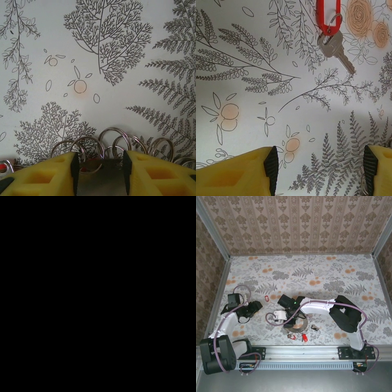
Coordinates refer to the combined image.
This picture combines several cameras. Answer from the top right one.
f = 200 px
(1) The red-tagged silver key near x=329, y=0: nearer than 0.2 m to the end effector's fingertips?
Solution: yes
